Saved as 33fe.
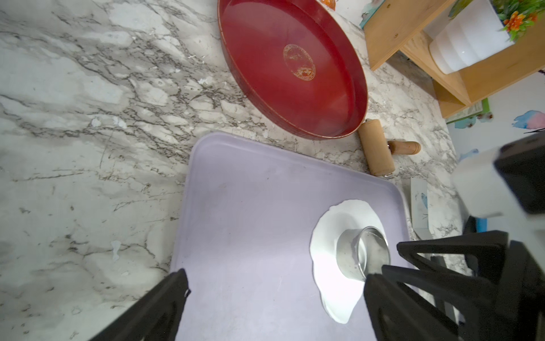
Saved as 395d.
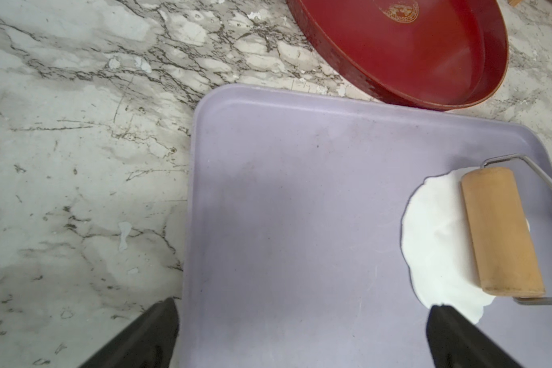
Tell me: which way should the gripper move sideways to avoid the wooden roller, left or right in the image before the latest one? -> left
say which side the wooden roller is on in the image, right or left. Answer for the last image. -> right
